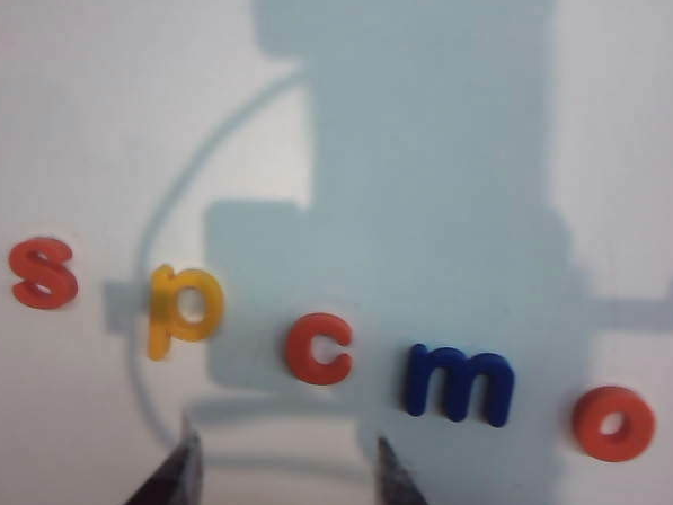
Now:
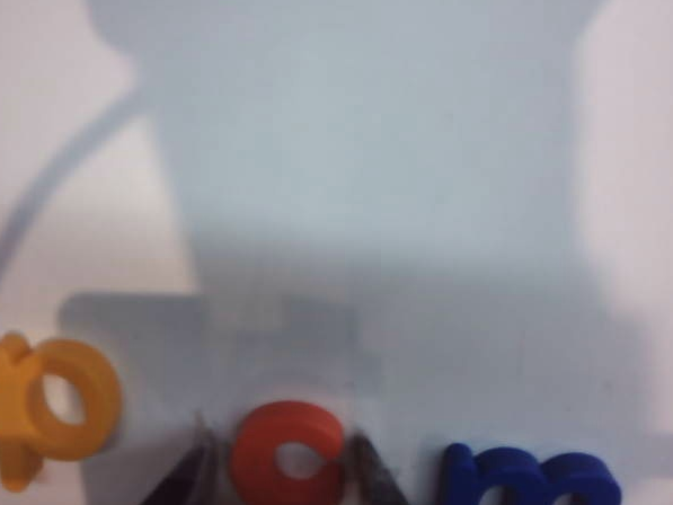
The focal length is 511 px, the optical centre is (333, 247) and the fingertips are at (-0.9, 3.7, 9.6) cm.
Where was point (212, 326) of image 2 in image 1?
[284, 254]
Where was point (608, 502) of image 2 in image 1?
[506, 380]
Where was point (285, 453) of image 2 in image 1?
[316, 342]
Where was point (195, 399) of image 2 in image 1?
[267, 309]
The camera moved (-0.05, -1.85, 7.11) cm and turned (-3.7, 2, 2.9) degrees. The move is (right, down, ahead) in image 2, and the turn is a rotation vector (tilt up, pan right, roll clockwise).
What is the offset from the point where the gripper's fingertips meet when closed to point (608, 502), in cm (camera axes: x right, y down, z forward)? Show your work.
Same point in image 1: (506, 380)
Lens distortion: small
Without the rotation = (506, 380) rotated by (3.7, -2, -2.9) degrees = (490, 336)
Disparity in y = 336 - 502 = -166 px
Pixels from centre = 336 - 247 = 89 px
Depth = (focal length * move down - pixels from centre * move ahead) / disparity = (511 * (-1.85) - 89 * 7.11) / (-166) = (-945.35 - 632.79) / (-166) = -1578.14 / (-166) = 9.5 cm
Right of the camera = (x - centre x) * depth / focal length = (608 - 333) * 9.5 / 511 = 5.1 cm
Down from the camera = (y - centre y) * depth / focal length = (502 - 247) * 9.5 / 511 = 4.7 cm
From the fingertips = (right, down, depth) - fingertips = (5.1, 4.7, 9.5) - (-0.9, 3.7, 9.6) = (6.0, 1.0, -0.1) cm
If I closed now, would that point be between the fingertips? no
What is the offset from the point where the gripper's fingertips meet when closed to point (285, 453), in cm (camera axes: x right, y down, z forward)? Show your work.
Same point in image 1: (316, 342)
Lens distortion: small
Without the rotation = (316, 342) rotated by (3.7, -2, -2.9) degrees = (302, 310)
Disparity in y = 310 - 453 = -143 px
Pixels from centre = 310 - 247 = 63 px
Depth = (focal length * move down - pixels from centre * move ahead) / disparity = (511 * (-1.85) - 63 * 7.11) / (-143) = (-945.35 - 447.93) / (-143) = -1393.28 / (-143) = 9.7 cm
Right of the camera = (x - centre x) * depth / focal length = (285 - 333) * 9.7 / 511 = -0.9 cm
Down from the camera = (y - centre y) * depth / focal length = (453 - 247) * 9.7 / 511 = 3.9 cm
From the fingertips = (right, down, depth) - fingertips = (-0.9, 3.9, 9.7) - (-0.9, 3.7, 9.6) = (0.0, 0.2, 0.1) cm
If I closed now, would that point be between the fingertips? yes
